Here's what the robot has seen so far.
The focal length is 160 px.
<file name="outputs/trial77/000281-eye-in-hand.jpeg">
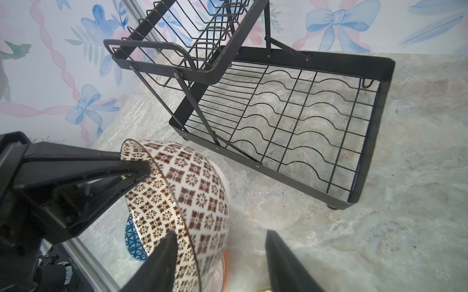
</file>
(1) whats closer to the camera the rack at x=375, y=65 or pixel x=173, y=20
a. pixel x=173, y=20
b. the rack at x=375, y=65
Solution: b
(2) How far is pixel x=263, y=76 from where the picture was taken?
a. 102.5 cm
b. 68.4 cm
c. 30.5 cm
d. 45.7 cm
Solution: d
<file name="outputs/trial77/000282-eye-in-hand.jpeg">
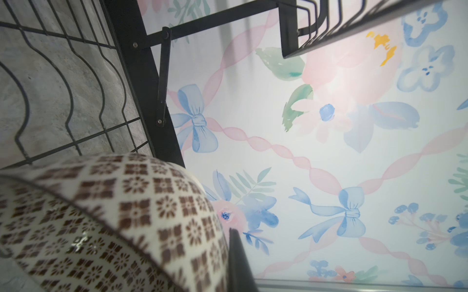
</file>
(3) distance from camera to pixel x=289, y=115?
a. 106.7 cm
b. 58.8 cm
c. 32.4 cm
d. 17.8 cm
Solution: c
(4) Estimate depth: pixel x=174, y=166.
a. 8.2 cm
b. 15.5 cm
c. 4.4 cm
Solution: a
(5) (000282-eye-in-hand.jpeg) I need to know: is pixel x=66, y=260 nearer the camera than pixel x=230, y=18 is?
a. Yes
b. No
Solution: a
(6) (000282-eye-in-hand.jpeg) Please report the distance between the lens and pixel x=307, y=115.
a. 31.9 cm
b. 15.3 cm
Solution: a
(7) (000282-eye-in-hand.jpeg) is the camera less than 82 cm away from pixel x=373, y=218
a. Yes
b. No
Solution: a
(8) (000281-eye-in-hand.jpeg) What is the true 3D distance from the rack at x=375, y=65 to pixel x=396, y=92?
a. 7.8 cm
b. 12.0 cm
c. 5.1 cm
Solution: a
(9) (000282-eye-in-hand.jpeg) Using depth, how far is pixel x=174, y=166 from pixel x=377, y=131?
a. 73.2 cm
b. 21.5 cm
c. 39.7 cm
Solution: c
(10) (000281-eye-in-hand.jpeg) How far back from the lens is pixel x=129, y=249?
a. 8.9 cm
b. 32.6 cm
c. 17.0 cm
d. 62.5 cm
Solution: b
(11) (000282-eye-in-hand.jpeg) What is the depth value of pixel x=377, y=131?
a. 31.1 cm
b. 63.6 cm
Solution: a
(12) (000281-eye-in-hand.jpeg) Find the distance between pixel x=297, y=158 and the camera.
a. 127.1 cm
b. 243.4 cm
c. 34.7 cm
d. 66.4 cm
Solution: c
